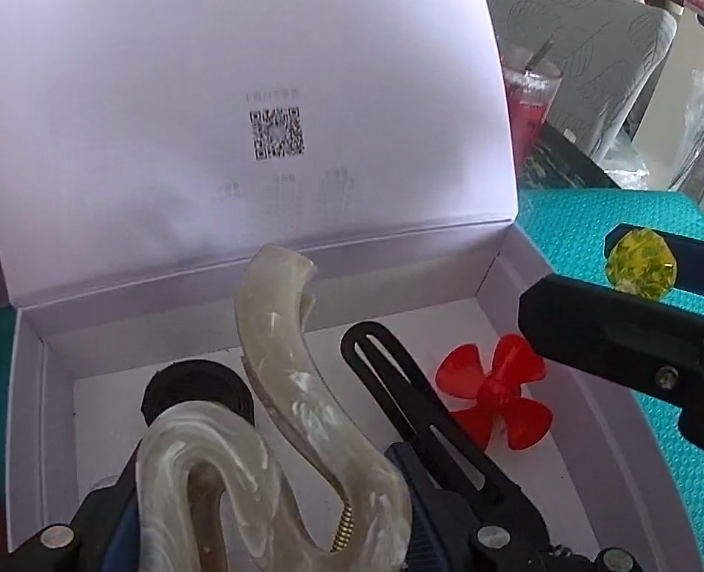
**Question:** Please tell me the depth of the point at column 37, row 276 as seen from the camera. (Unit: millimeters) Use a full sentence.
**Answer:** The point at column 37, row 276 has a depth from the camera of 134mm.

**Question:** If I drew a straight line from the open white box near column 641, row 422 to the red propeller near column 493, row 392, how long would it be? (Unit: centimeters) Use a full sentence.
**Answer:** The red propeller near column 493, row 392 lies at a distance from the open white box near column 641, row 422 of about 6cm.

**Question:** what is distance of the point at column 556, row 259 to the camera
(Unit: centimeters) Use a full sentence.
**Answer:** From where the picture was taken, the point at column 556, row 259 is about 27cm away.

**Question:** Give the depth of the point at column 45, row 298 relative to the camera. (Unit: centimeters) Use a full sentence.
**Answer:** The point at column 45, row 298 lies at roughly 14cm from the camera.

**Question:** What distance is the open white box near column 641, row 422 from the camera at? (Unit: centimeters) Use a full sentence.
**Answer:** From where the picture was taken, the open white box near column 641, row 422 is about 14cm away.

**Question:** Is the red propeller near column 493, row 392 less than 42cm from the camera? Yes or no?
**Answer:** Yes

